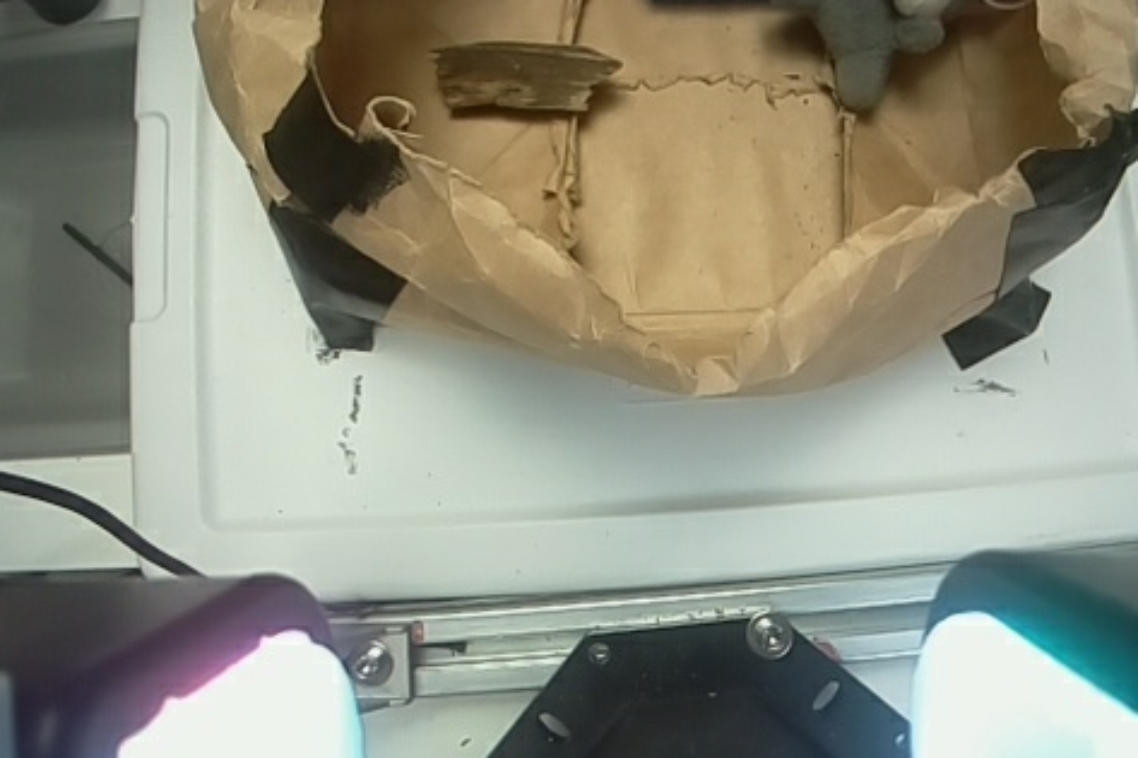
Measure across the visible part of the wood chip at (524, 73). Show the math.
True size ~ 2.5 cm
Edges: (523, 112), (526, 42)
Apparent size = sqrt((526 - 523)**2 + (112 - 42)**2) = 70 px
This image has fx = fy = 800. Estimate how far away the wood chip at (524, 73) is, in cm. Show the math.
Distance = focal length * true size / apparent size = 800 * 2.5 / 70 = 28.6 cm
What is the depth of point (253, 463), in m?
0.30
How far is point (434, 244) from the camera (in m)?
0.18
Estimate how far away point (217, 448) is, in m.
0.30
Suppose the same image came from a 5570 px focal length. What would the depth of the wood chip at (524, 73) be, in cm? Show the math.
Distance = focal length * true size / apparent size = 5570 * 2.5 / 70 = 198.9 cm
